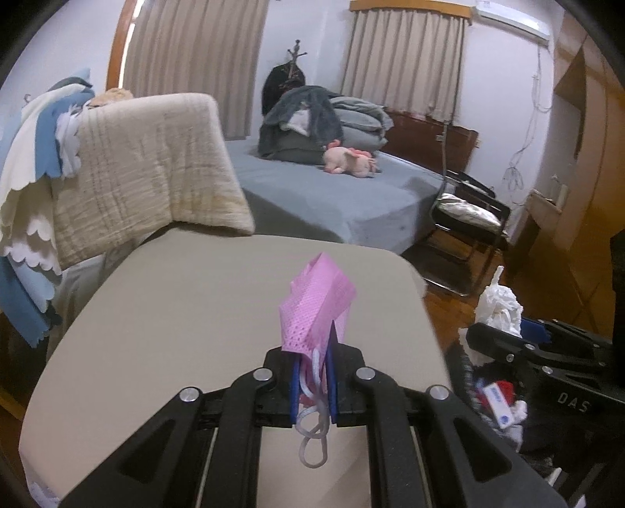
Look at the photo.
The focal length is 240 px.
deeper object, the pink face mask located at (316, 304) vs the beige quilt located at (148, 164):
The beige quilt.
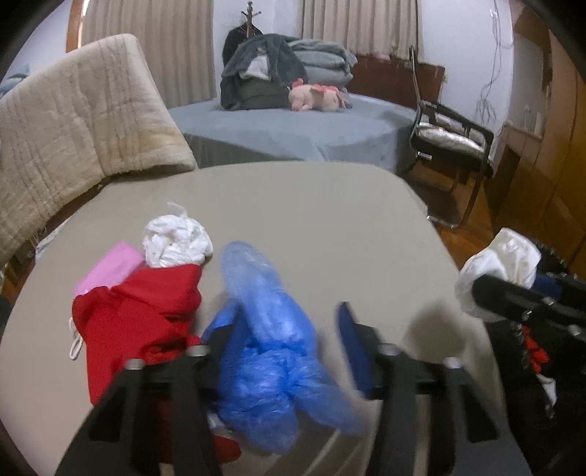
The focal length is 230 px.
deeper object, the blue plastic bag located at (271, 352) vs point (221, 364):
The blue plastic bag located at (271, 352).
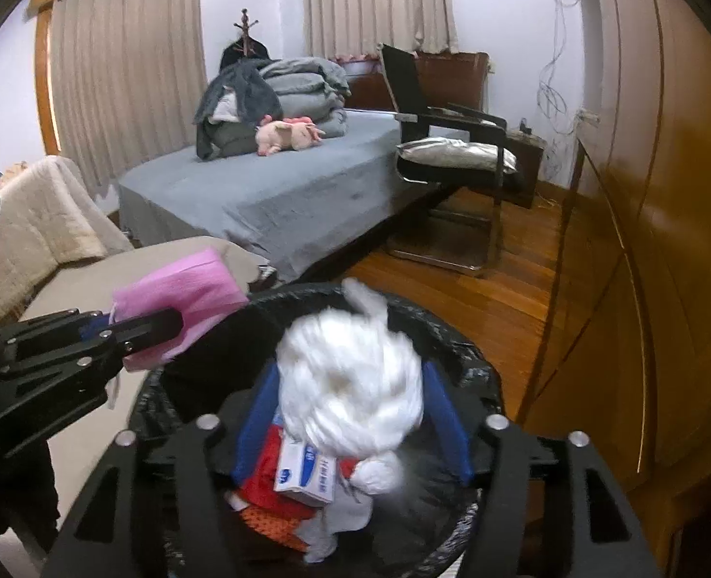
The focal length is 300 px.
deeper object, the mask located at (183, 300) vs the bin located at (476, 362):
The bin.
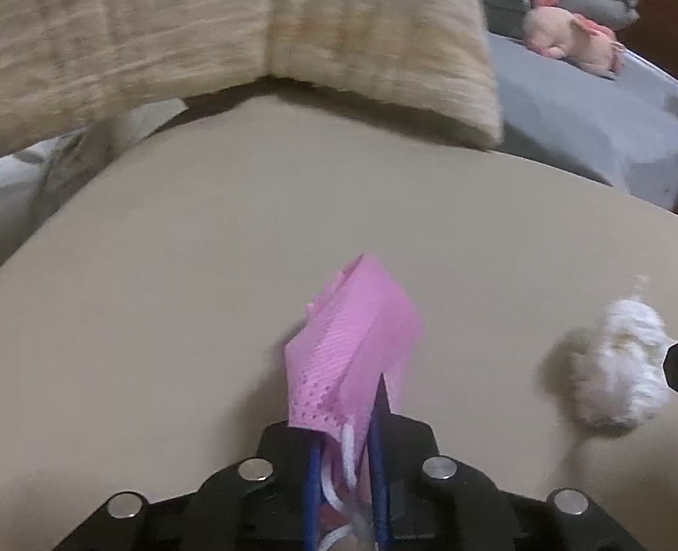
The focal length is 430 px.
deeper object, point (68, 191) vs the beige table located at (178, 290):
Point (68, 191).
